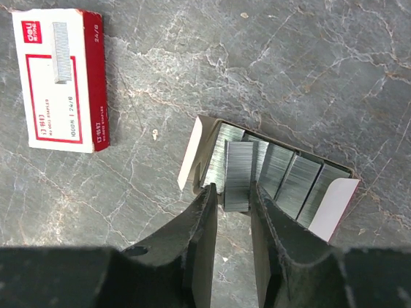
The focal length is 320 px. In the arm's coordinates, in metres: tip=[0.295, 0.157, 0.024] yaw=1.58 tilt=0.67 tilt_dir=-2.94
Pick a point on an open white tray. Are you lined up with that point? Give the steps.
Open white tray: pixel (190, 150)
Where the gripper would land if lowered vertically: (233, 191)
Offset right in the picture: about -0.023 m
Offset up in the picture: about 0.017 m
Picture right, in the arm's axes = (cos(yaw), sin(yaw)) = (cos(1.58), sin(1.58)) = (-0.009, 1.000)
Picture up, in the arm's axes = (-sin(yaw), cos(yaw)) = (-1.000, -0.009)
Move = offset right * picture right + offset up * picture up = -0.023 * (-0.009, 1.000) + 0.017 * (-1.000, -0.009) = (-0.017, -0.023) m
Target = tip + move = (0.295, 0.157) + (-0.017, -0.023) = (0.278, 0.134) m
Distance to move = sqrt((-0.017)^2 + (-0.023)^2) = 0.029 m
Lined up (within 0.02 m)? 0.029 >= 0.02, so no
